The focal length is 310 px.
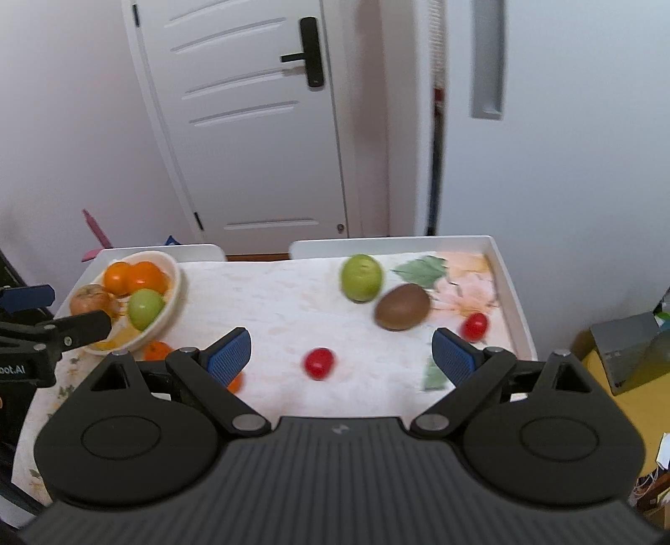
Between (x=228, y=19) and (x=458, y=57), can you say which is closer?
(x=458, y=57)

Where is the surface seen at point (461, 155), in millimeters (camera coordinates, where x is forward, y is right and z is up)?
(389, 166, 144)

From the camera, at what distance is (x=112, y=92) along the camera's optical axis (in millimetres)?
839

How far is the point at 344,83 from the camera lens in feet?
3.342

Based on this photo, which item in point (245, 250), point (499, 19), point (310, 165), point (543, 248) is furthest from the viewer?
point (245, 250)

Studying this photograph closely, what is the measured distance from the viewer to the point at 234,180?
1332 mm

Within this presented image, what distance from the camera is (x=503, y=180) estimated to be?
0.407 meters

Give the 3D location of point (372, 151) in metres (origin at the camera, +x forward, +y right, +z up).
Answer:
(1.206, 0.129, 0.437)

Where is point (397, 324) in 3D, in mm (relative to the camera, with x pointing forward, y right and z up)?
(326, 61, -69)

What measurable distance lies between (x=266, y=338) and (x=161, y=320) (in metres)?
0.138

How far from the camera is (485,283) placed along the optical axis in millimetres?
364

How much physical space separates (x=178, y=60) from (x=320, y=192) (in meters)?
0.864

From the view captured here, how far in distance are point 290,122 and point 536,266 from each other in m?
1.013

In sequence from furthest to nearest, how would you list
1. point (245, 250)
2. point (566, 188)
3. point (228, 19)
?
point (245, 250)
point (228, 19)
point (566, 188)

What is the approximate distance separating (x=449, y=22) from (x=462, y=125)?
14.0cm

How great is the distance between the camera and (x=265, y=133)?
3.855 feet

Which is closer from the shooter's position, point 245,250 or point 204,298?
point 204,298

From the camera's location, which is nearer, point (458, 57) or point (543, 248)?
point (458, 57)

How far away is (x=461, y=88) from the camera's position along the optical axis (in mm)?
326

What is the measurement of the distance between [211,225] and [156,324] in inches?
50.94

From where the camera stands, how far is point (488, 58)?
0.959 ft

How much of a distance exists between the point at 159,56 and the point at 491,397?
1.455 metres

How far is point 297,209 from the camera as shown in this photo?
1.429 meters
